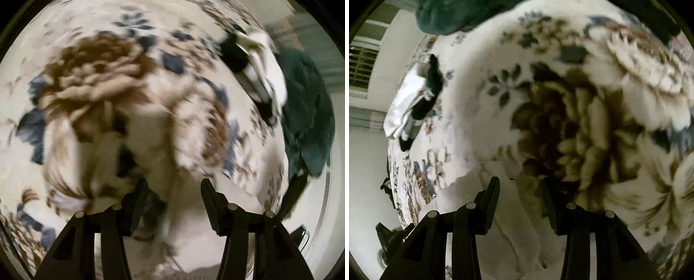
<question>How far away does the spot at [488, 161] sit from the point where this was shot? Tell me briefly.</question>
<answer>Approximately 194 millimetres.</answer>
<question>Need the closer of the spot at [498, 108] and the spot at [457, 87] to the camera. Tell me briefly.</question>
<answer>Closer: the spot at [498, 108]</answer>
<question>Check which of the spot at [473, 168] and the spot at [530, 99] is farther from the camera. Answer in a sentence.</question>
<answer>The spot at [473, 168] is further away.</answer>
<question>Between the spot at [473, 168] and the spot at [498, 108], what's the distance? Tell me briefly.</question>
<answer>About 105 millimetres apart.</answer>
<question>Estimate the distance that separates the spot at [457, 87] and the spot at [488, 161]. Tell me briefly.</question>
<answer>roughly 191 millimetres</answer>
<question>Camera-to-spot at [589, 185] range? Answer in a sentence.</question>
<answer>The spot at [589, 185] sits about 125 millimetres away.</answer>
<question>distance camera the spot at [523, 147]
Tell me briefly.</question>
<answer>169 millimetres or so.</answer>
